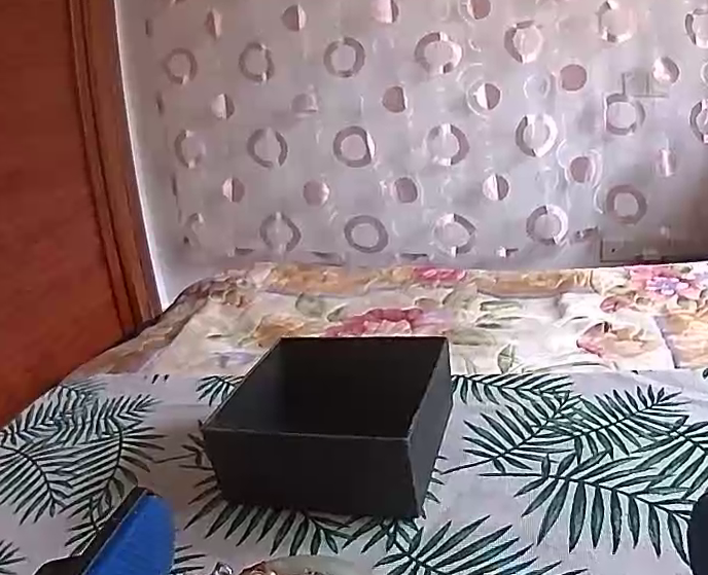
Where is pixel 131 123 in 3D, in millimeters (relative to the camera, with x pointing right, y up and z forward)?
(-902, 654, 2377)

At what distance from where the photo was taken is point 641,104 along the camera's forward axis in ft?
6.299

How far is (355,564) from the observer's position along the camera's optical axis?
0.314 meters

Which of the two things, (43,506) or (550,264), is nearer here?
(43,506)

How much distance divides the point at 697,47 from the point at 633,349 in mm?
1330

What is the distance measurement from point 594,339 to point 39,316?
1121mm

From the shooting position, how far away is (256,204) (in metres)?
2.377

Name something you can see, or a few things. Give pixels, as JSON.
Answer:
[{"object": "black box", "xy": [330, 423]}]

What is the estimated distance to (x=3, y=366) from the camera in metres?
1.096

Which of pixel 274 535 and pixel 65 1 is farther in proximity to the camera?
pixel 65 1

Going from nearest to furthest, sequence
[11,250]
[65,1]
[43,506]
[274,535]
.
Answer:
[274,535] → [43,506] → [11,250] → [65,1]

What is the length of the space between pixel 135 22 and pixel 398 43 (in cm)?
104.9

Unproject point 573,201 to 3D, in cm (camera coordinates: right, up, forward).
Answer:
(75.6, 30.7, 209.7)

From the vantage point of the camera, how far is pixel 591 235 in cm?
211.8

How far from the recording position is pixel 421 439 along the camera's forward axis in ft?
1.161

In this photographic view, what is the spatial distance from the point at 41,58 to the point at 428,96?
1309 mm

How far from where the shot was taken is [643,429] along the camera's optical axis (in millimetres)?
382

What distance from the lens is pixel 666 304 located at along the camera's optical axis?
4.042 ft
